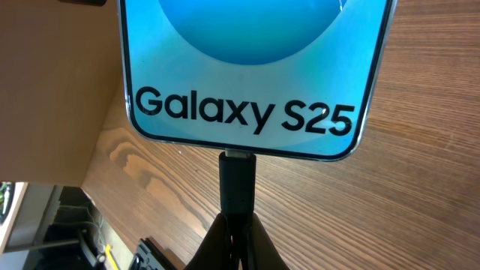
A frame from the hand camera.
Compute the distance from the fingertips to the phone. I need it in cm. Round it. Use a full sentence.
From the end effector fingertips to the phone it is 6 cm.
